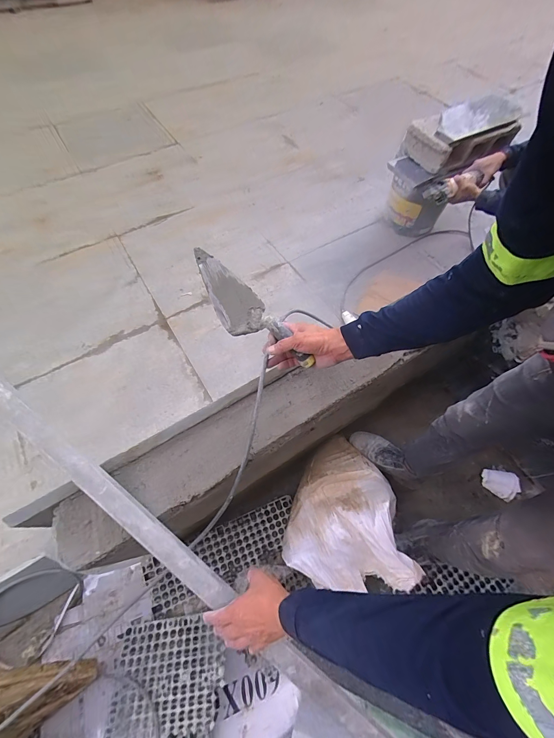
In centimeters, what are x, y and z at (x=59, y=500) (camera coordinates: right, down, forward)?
(-41.1, 24.8, 57.6)

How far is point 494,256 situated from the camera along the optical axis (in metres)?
0.35

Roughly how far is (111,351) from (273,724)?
4.099 ft

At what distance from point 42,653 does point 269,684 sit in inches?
26.32

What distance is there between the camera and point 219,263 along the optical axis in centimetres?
60.9

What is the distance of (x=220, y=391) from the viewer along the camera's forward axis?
1.12 m

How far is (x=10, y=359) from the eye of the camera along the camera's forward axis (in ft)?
3.94

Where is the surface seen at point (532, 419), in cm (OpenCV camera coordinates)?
(49.6, 9.9, 59.1)

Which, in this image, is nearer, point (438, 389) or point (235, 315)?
point (235, 315)

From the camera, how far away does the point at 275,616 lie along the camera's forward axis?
0.43m

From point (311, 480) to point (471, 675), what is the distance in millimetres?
780

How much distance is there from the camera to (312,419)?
0.67 m

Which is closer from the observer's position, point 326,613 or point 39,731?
point 326,613

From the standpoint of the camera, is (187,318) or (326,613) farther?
(187,318)

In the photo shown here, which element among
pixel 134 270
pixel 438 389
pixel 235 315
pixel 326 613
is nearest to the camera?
pixel 326 613

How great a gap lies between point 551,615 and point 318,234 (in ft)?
5.35

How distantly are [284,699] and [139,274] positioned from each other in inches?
63.45

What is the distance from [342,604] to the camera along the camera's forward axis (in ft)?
1.14

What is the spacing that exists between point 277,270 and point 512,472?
1264 mm

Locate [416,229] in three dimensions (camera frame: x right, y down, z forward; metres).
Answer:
(0.708, -0.710, 1.552)

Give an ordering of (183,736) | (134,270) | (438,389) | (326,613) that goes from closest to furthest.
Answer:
(326,613) < (183,736) < (438,389) < (134,270)

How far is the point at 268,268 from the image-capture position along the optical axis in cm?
144.1

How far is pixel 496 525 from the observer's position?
0.57 meters
